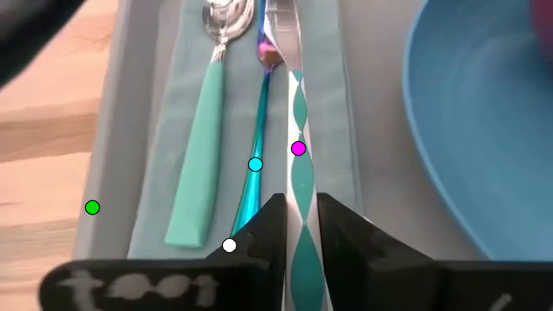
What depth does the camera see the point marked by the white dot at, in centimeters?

6.6

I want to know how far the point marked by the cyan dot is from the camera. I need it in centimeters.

15.8

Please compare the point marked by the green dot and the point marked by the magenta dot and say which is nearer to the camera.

point marked by the magenta dot

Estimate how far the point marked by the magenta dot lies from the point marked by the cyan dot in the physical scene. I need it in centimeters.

5.9

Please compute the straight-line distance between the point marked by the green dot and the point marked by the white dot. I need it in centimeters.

12.1

